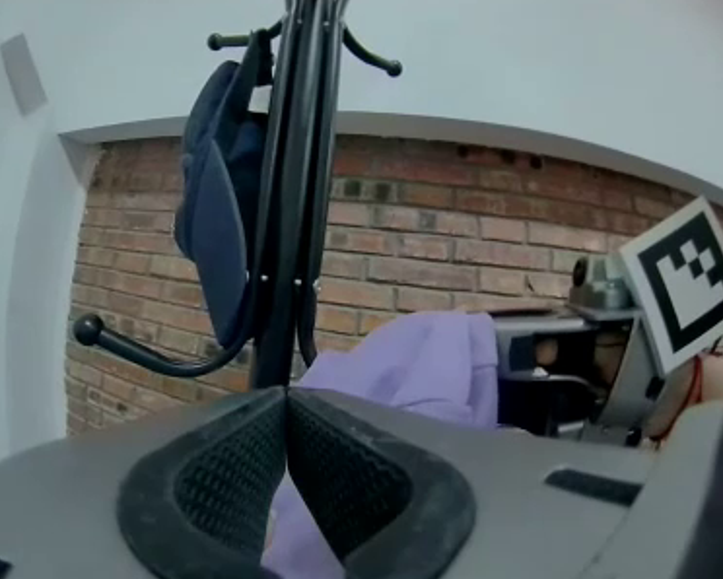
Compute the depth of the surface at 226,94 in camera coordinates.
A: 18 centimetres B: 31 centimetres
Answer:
A
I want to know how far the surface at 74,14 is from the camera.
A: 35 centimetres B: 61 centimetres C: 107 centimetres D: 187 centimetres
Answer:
A
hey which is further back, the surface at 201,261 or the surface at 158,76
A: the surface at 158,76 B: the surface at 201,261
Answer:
A
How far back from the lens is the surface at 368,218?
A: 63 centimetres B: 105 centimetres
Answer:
A
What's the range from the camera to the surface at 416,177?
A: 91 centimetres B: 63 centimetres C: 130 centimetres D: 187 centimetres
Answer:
B
